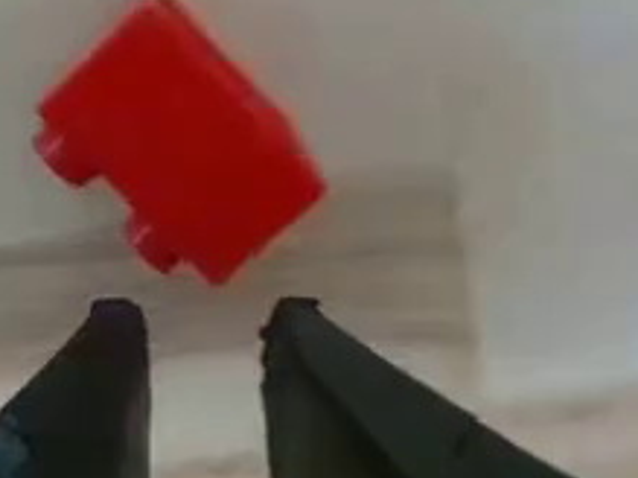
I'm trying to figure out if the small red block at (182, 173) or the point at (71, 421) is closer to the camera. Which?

The point at (71, 421) is closer to the camera.

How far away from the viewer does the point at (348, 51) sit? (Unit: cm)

Approximately 14.1 cm.

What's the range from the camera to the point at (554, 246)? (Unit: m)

It's about 0.158 m away.

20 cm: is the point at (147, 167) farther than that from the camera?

no

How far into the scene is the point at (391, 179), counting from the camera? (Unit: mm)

Roughly 150 mm from the viewpoint.

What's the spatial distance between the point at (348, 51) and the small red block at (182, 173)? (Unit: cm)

3.6 cm or so.

